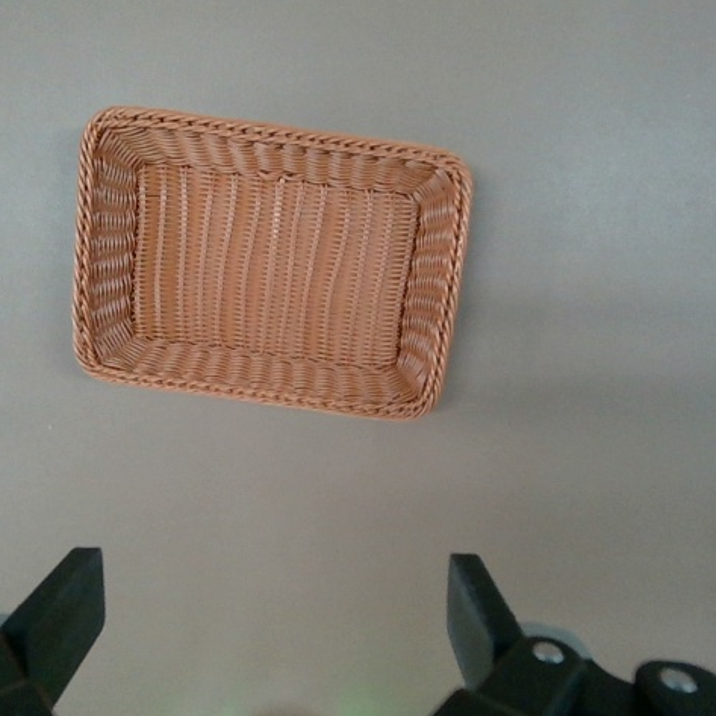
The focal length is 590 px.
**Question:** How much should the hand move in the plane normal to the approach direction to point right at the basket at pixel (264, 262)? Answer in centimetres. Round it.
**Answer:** 4 to the left, then 13 up

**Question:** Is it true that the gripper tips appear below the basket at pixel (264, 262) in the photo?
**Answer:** yes

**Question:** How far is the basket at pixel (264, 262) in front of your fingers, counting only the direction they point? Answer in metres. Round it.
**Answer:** 0.43

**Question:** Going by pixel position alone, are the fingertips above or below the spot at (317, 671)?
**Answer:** above

